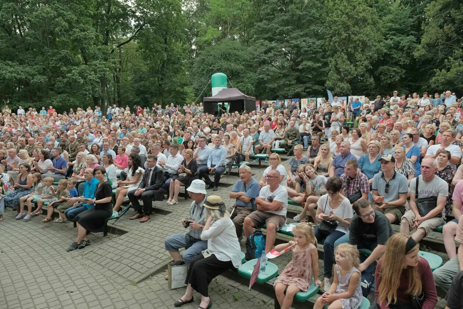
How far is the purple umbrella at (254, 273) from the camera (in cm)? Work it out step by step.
Endpoints: (260, 257), (250, 289)
Physical span ~ 39.4 cm
Span in pixels = sqrt((260 - 250)**2 + (289 - 257)**2) = 34 px
Focal length ~ 310 px
Depth = focal length * physical span / span in pixels = 310 * 39.4 / 34 = 359.2 cm
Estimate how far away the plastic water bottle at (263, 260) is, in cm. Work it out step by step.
Endpoints: (264, 250), (262, 273)
Physical span ~ 28.8 cm
Span in pixels = sqrt((264 - 262)**2 + (273 - 250)**2) = 23 px
Depth = focal length * physical span / span in pixels = 310 * 28.8 / 23 = 388.2 cm
